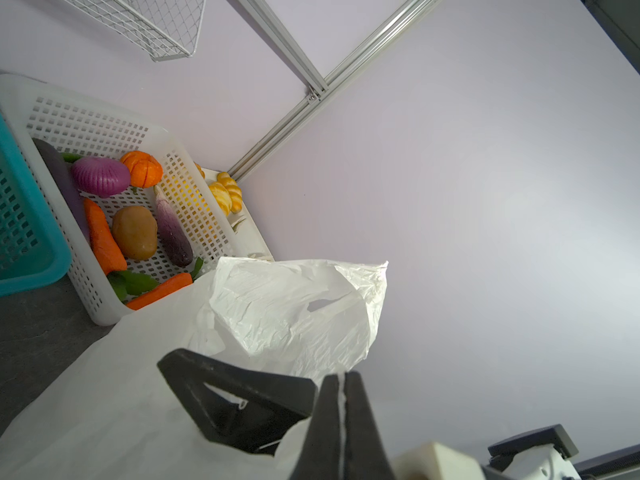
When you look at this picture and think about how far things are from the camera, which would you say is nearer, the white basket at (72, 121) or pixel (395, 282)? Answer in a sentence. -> The white basket at (72, 121) is closest.
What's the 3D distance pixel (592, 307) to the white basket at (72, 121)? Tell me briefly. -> Roughly 1.019 m in a straight line.
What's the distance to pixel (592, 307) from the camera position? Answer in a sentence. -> It's roughly 0.538 m from the lens.
